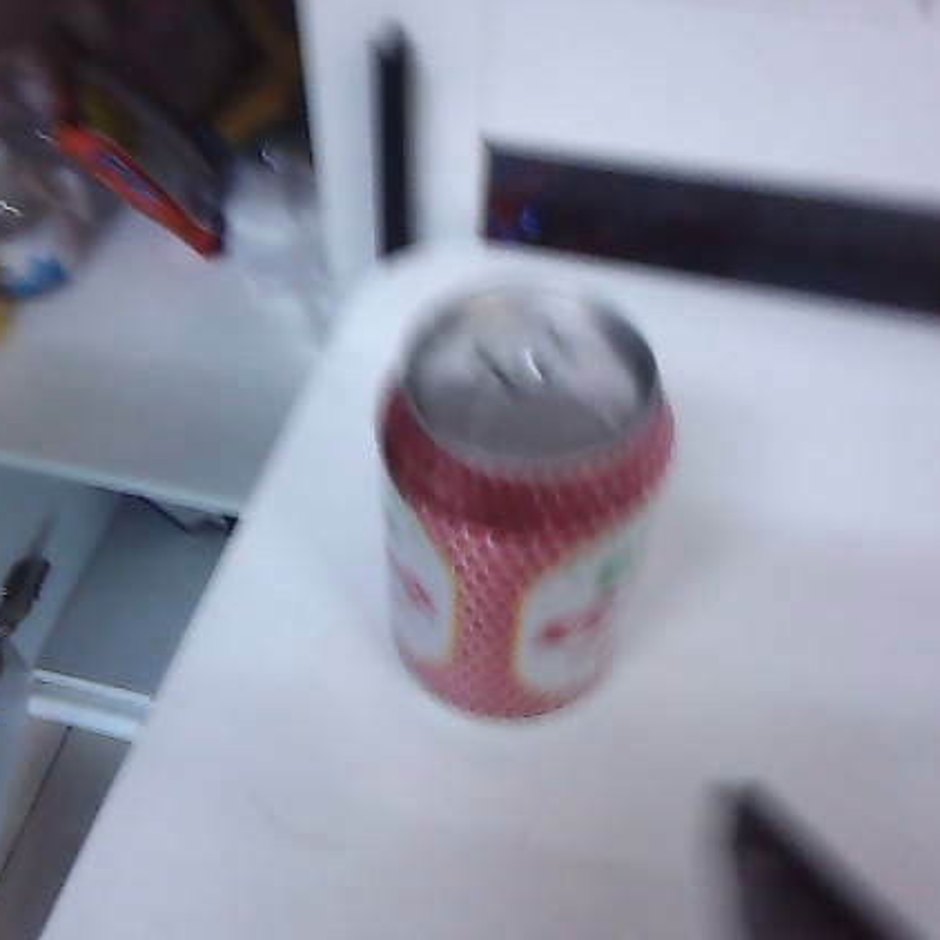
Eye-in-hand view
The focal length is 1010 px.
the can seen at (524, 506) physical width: 6 centimetres.
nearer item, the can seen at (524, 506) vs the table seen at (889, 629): The can.
